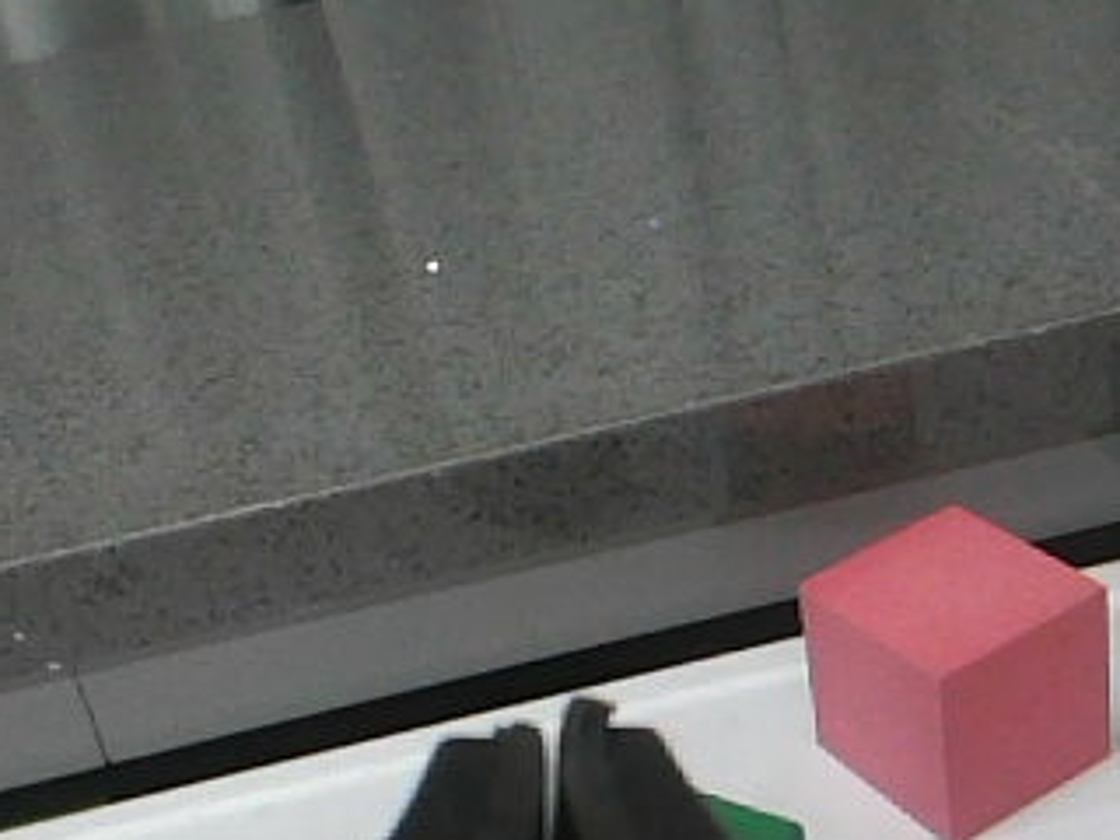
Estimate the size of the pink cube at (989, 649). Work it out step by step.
True span: about 9.4 cm
Endpoints: (826, 743), (1100, 587)
Apparent span = sqrt((1100 - 826)^2 + (743 - 587)^2) = 315 px
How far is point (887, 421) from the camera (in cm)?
53.6
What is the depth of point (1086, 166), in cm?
63.2
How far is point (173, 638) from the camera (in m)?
0.540
